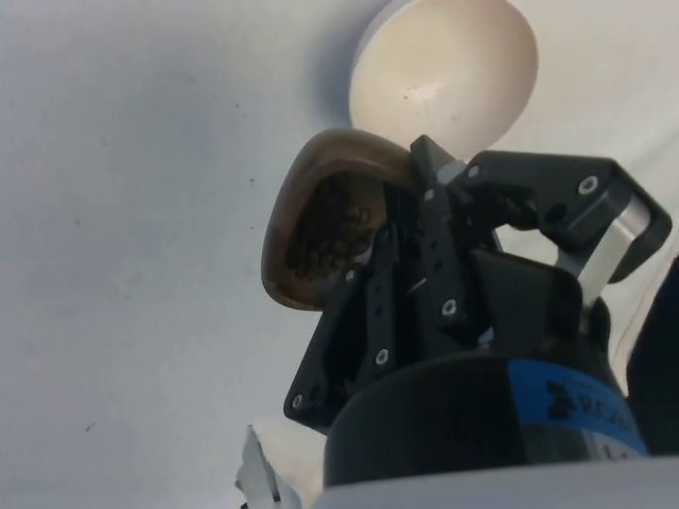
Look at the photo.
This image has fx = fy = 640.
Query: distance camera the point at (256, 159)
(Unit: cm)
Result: Somewhere near 46.1 cm.
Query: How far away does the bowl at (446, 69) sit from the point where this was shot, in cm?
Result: Close to 43.1 cm.
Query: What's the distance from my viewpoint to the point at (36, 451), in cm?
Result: The point at (36, 451) sits about 63.3 cm away.
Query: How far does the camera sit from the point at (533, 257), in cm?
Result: The depth is 58.0 cm.
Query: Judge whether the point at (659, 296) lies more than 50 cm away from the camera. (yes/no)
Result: Yes
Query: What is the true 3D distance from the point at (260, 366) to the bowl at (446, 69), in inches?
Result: I'd say 12.9 in.
